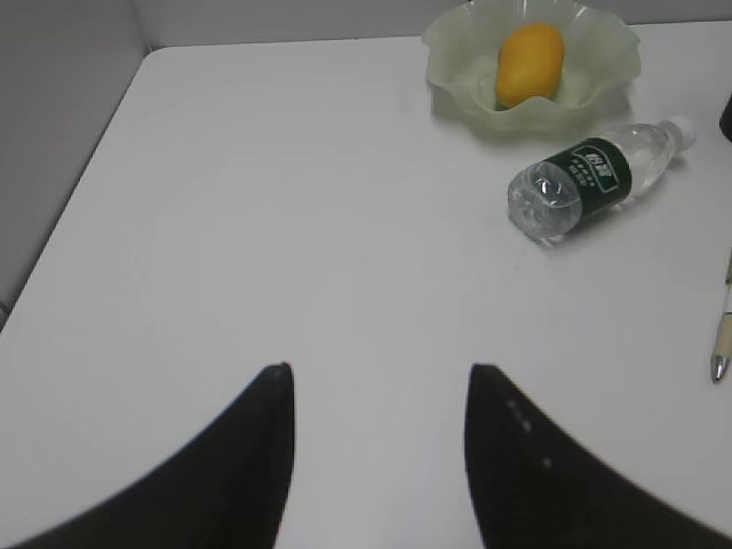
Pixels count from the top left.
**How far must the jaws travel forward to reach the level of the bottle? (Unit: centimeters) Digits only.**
31

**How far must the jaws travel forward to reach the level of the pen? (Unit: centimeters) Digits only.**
22

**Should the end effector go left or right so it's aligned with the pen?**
right

